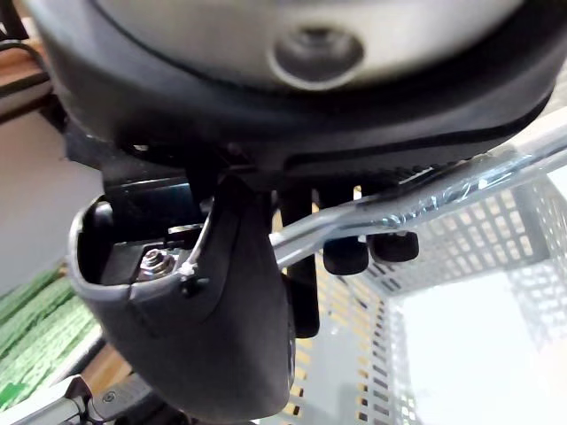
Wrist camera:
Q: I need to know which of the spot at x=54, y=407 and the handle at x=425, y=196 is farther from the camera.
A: the spot at x=54, y=407
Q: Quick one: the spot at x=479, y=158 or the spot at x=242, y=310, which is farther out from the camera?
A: the spot at x=479, y=158
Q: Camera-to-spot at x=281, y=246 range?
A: roughly 10.5 cm
